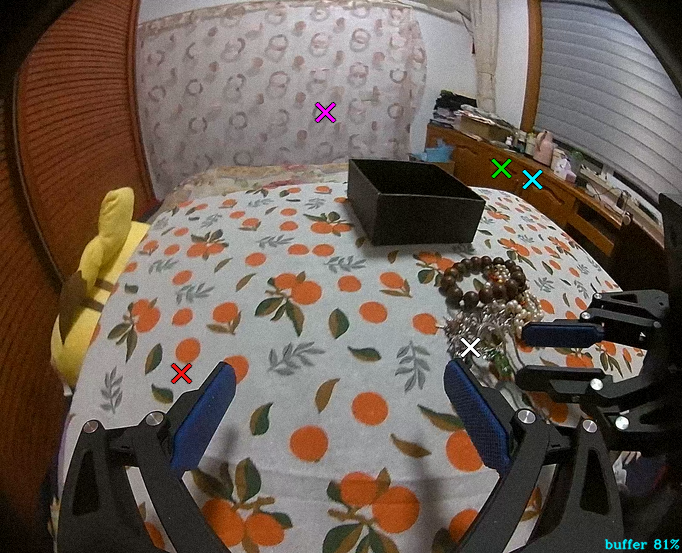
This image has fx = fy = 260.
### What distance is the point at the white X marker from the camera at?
17.0 centimetres.

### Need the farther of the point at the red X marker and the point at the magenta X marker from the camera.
The point at the magenta X marker lies farther out.

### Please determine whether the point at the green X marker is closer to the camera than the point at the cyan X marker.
no

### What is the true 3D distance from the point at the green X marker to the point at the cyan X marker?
I'd say 26.4 centimetres.

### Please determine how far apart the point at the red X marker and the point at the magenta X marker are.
Estimated: 214.0 centimetres.

